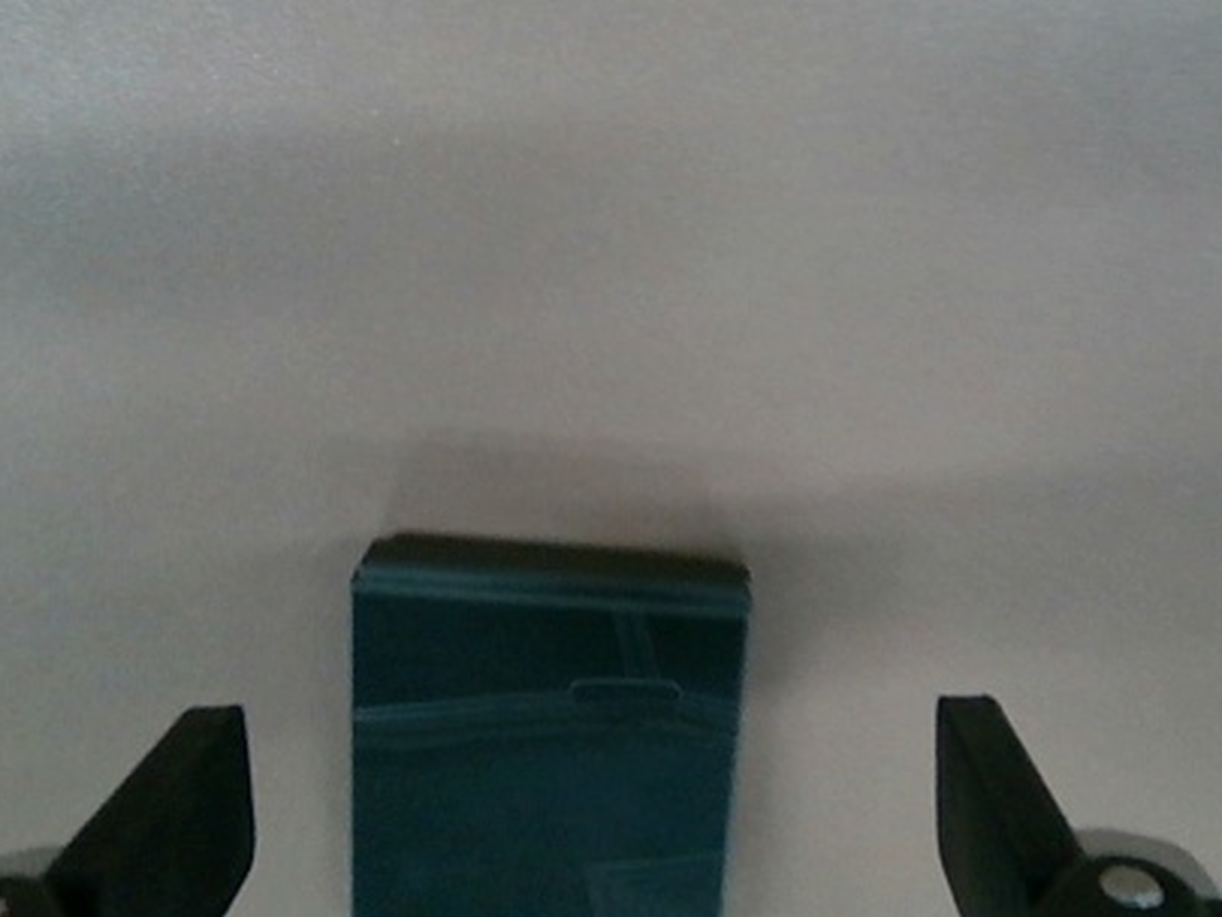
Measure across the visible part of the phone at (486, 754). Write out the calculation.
Physical span ~ 6.9 cm
Opposite edges: (350, 743), (735, 775)
Span in pixels = sqrt((735 - 350)**2 + (775 - 743)**2) = 386 px
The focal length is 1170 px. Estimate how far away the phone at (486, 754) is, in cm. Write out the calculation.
Distance = focal length * physical span / span in pixels = 1170 * 6.9 / 386 = 20.9 cm
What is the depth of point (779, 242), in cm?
20.6
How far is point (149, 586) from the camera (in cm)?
22.4
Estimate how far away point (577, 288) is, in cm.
20.9
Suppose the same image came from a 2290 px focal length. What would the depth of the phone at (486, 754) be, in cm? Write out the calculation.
Distance = focal length * physical span / span in pixels = 2290 * 6.9 / 386 = 40.9 cm
